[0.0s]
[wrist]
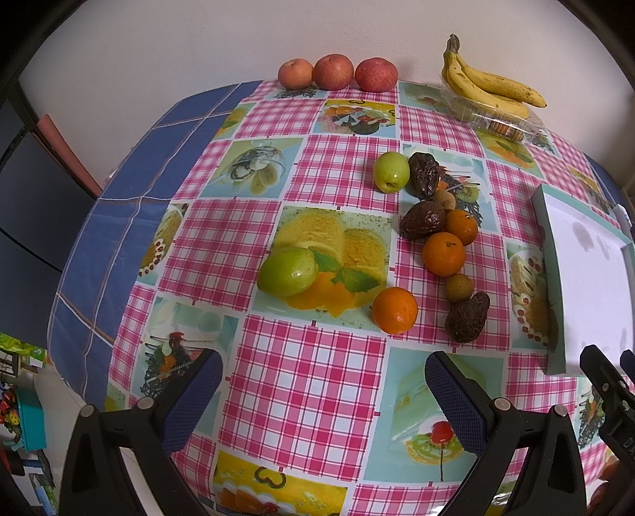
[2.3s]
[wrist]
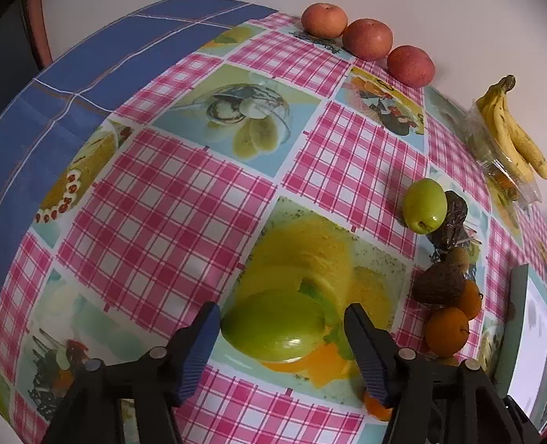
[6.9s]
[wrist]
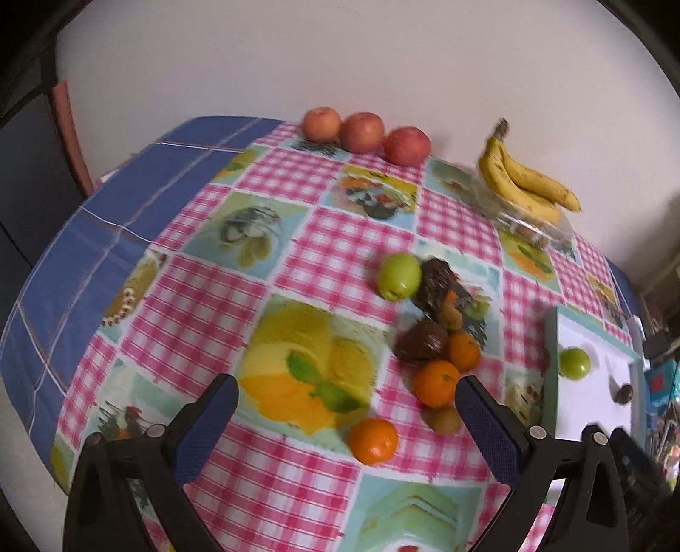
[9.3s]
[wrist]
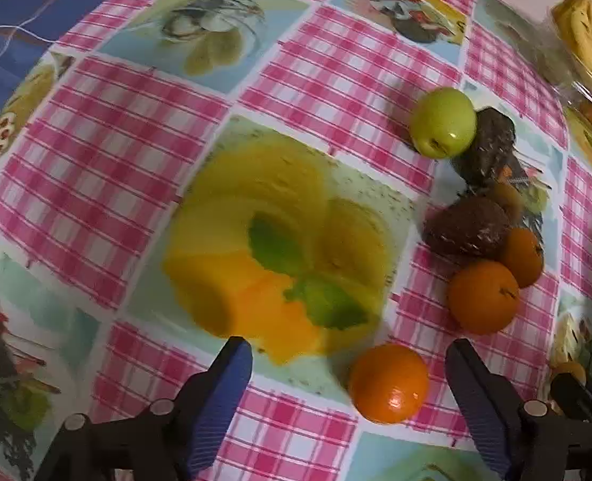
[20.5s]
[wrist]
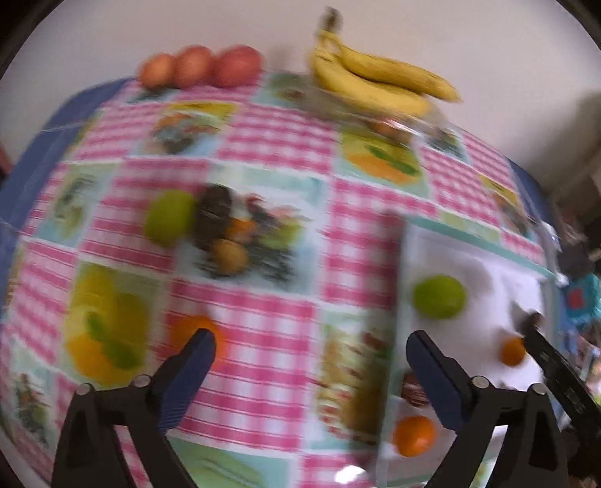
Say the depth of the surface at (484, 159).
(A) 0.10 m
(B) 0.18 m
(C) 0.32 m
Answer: C
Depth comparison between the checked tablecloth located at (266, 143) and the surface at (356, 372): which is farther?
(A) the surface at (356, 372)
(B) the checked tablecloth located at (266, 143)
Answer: B
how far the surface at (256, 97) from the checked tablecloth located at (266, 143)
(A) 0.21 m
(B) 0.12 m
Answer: B
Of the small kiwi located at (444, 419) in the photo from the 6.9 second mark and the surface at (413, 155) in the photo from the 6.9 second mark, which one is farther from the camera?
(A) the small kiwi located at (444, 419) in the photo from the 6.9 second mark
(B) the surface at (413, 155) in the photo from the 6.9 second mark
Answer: B
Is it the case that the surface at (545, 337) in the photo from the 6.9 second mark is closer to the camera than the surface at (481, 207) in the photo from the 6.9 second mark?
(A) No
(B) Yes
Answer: B
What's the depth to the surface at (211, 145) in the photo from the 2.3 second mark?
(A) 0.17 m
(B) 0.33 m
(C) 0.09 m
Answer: A
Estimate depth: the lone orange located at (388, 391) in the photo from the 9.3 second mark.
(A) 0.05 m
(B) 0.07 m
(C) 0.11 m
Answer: C
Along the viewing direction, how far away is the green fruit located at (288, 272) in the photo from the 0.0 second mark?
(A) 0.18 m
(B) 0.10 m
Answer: A
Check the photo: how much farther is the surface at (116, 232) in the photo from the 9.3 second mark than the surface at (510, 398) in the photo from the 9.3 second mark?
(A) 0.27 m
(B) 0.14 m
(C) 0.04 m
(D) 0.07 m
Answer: D
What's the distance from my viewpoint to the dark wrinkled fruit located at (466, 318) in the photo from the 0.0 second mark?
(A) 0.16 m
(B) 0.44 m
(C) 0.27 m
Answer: A
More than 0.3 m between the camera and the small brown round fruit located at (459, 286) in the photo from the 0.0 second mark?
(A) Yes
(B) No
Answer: B
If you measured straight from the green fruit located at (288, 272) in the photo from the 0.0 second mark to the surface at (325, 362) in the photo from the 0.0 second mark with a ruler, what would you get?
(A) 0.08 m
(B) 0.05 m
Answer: A
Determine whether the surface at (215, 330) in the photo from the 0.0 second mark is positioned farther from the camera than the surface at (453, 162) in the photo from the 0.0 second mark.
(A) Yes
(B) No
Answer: B
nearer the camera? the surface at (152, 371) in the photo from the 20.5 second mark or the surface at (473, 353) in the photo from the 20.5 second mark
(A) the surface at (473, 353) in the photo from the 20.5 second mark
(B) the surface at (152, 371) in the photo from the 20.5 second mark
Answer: B
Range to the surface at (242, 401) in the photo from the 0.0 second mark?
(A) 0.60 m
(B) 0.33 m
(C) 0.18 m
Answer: C
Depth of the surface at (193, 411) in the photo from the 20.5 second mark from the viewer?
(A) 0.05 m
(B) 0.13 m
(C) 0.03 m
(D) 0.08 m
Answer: B
